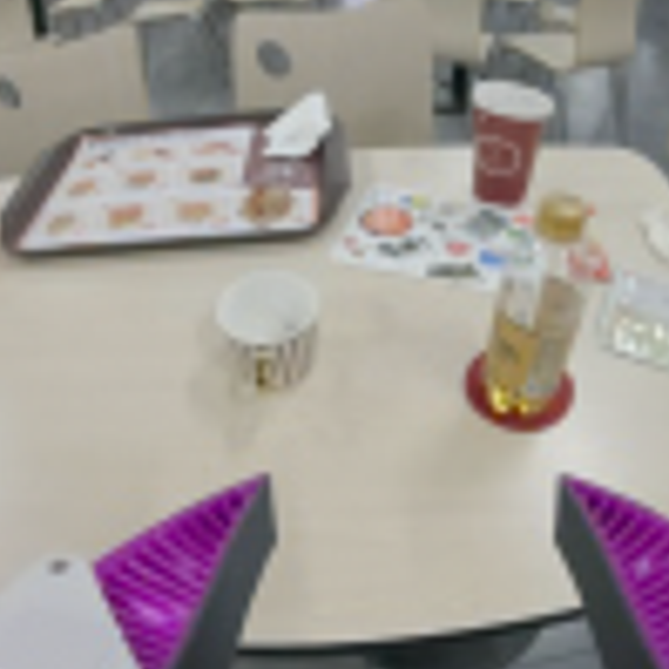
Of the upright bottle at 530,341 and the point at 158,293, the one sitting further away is the point at 158,293.
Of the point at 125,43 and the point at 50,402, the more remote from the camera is the point at 125,43.
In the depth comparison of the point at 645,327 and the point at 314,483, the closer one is the point at 314,483.
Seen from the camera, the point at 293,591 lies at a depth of 35 centimetres.
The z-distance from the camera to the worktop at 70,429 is 45 centimetres.
